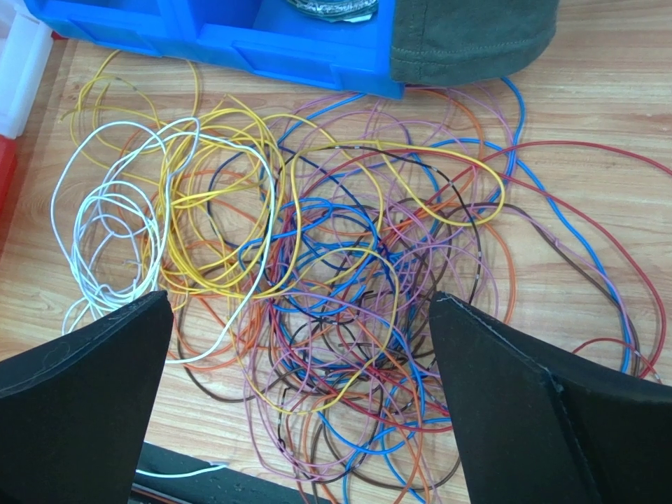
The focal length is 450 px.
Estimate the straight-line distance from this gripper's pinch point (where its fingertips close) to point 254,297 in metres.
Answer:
0.162

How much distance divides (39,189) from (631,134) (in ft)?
1.489

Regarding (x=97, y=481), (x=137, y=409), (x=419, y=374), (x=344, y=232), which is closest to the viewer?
(x=97, y=481)

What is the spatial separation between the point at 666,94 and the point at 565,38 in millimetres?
67

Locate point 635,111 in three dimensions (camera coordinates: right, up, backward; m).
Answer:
(0.176, 0.083, -0.279)

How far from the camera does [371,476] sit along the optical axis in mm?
279

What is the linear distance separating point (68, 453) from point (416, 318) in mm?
227

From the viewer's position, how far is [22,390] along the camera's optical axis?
2.70 inches

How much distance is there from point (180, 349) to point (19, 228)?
204 mm

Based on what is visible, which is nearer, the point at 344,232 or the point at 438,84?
the point at 438,84

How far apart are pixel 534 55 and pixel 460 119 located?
0.063 meters

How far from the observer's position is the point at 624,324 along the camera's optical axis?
0.261 metres

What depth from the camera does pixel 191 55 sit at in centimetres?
32.8

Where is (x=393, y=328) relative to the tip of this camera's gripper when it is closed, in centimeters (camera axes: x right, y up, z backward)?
(4.7, -3.0, -12.9)

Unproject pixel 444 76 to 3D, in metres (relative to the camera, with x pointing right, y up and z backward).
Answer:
(0.058, 0.095, -0.248)

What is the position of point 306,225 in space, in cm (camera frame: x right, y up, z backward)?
(-2.1, 1.8, -31.4)

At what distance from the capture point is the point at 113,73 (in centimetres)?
38.4

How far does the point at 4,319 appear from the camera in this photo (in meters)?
0.370

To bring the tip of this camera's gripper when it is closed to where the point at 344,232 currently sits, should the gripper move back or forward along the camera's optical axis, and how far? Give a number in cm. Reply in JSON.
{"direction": "forward", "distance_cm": 15.6}

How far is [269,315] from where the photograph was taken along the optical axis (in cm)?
31.0

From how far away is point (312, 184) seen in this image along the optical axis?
32.0cm

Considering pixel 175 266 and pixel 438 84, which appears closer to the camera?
pixel 438 84

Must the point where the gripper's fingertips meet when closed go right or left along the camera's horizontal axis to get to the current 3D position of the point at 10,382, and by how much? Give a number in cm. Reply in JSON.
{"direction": "left", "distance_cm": 4.2}

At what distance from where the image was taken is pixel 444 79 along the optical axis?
24.9 centimetres

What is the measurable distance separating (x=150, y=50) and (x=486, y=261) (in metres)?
0.292

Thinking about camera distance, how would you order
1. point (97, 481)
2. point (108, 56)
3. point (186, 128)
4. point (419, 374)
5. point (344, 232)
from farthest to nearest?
point (108, 56) > point (186, 128) > point (344, 232) > point (419, 374) > point (97, 481)

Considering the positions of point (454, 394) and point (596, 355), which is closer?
point (454, 394)
